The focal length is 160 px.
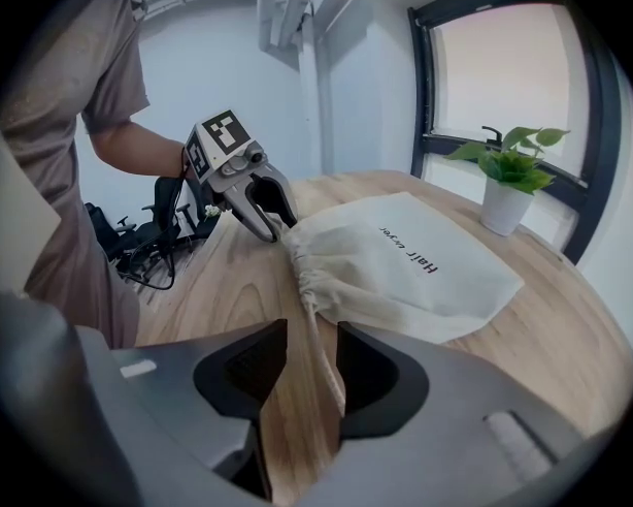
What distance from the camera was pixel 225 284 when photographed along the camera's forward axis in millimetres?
178

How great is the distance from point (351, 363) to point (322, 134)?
156.9cm

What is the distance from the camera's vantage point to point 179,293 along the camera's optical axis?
0.551ft

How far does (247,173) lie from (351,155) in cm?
110.1

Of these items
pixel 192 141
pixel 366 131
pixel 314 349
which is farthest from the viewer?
pixel 366 131

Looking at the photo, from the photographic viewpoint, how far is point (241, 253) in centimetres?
22.7

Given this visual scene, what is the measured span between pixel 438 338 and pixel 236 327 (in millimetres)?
180

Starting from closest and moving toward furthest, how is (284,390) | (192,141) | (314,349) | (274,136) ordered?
1. (284,390)
2. (314,349)
3. (192,141)
4. (274,136)

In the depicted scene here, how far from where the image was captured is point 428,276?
15.0 cm

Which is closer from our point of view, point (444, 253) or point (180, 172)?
point (444, 253)

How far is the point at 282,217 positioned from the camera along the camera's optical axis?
9.92 inches

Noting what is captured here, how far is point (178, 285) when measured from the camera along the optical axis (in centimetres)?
18.0

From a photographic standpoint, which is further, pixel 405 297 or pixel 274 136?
pixel 274 136

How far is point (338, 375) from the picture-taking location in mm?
100

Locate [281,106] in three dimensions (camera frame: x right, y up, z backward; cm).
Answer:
(-32.2, 136.1, -110.0)

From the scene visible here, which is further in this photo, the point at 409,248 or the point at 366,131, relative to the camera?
the point at 366,131

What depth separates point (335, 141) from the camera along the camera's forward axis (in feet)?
3.96

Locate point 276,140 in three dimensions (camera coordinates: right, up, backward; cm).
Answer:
(-39.1, 110.4, -130.3)

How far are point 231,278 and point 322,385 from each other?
0.522 ft

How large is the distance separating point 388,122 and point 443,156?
1.213 feet

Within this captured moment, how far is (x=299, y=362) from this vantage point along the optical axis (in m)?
0.11

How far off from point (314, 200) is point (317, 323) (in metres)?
0.31

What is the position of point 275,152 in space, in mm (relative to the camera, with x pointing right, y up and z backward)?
(-413, 1020, -1379)
